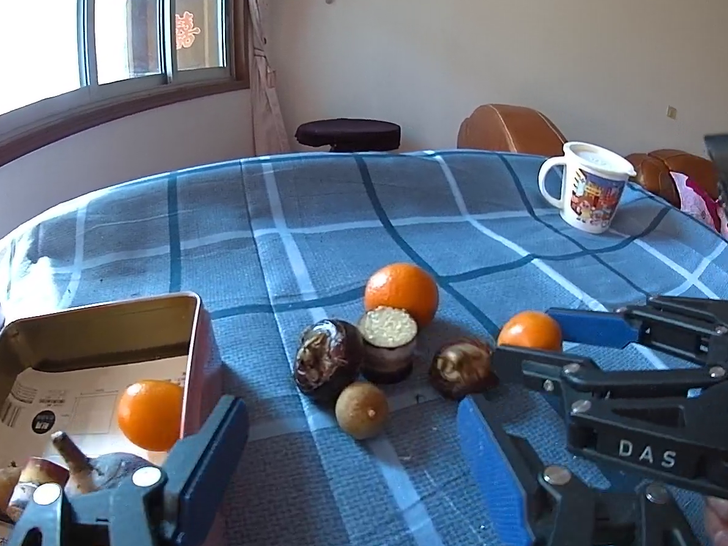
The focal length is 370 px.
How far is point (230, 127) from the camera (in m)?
1.915
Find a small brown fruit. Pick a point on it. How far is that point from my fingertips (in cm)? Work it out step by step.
Where the fingertips would meet: at (351, 402), depth ≈ 13.1 cm
Small brown fruit: at (361, 411), depth ≈ 16.7 cm
Forward = object depth − fingertip depth = 16.7 − 13.1 = 3.6 cm
Right of the fingertips ≈ 0.5 cm
Down from the fingertips ≈ 1.4 cm
Straight-line distance = √(forward² + right² + down²) = √(3.6² + 0.5² + 1.4²) = 3.9 cm
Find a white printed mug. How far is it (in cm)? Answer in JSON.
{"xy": [589, 189], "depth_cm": 37.1}
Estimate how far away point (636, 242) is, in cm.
37.4
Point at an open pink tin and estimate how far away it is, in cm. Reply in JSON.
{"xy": [57, 327], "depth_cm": 18.3}
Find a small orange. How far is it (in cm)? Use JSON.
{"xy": [529, 331], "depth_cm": 16.6}
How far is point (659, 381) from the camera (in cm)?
9.5
